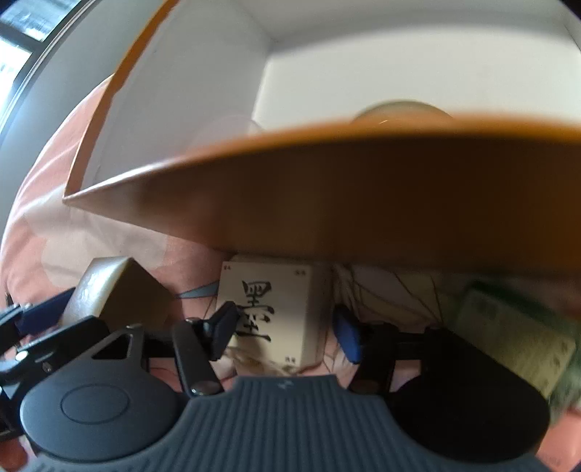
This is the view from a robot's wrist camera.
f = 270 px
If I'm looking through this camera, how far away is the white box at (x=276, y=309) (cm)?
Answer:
13.8 centimeters
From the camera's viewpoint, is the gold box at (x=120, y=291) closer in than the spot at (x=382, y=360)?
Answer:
No
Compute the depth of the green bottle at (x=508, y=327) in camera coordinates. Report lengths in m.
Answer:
0.079 meters
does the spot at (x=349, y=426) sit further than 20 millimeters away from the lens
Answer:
Yes
